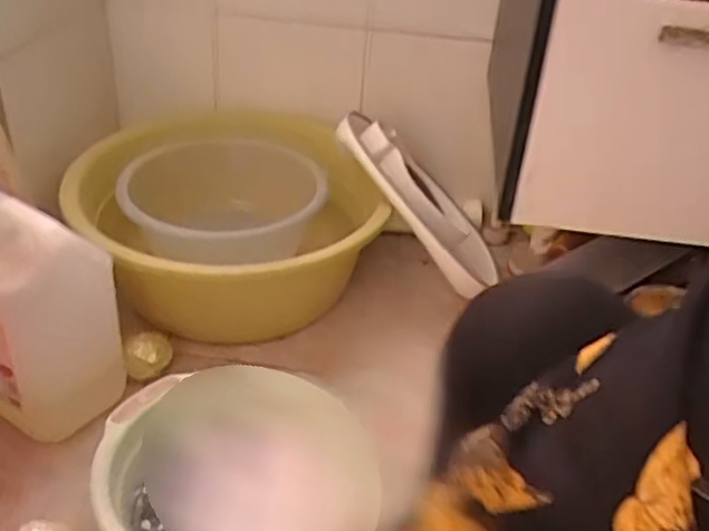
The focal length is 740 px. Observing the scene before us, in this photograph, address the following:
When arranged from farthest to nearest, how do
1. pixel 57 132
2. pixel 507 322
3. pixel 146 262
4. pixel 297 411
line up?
pixel 57 132 → pixel 146 262 → pixel 297 411 → pixel 507 322

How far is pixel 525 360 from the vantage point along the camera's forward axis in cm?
48.7

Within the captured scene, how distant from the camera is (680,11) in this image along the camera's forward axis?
2.237 feet

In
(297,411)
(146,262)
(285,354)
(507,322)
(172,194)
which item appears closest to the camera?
(507,322)

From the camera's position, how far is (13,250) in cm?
76.7

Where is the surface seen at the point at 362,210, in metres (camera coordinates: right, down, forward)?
(0.012, -0.087, 1.158)

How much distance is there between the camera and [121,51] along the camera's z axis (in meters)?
1.175

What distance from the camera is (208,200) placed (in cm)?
116.3

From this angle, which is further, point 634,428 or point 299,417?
point 299,417

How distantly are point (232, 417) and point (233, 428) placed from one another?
0.014 m

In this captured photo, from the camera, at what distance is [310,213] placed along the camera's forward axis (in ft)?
3.254

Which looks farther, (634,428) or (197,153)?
(197,153)

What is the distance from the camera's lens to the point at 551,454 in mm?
266

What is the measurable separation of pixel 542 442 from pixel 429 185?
0.931m

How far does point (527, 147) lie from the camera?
81.7 centimetres

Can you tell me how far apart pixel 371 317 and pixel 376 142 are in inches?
10.01

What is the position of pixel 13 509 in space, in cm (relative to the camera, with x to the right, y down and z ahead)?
(-36.7, 26.3, 79.6)

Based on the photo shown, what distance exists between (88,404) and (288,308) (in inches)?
11.13

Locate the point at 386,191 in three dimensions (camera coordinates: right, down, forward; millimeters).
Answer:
(45, -102, 1019)

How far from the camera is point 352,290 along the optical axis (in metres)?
1.116

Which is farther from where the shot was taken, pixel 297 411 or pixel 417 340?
pixel 417 340

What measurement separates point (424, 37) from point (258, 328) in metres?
0.562

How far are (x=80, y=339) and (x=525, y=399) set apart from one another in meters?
0.696
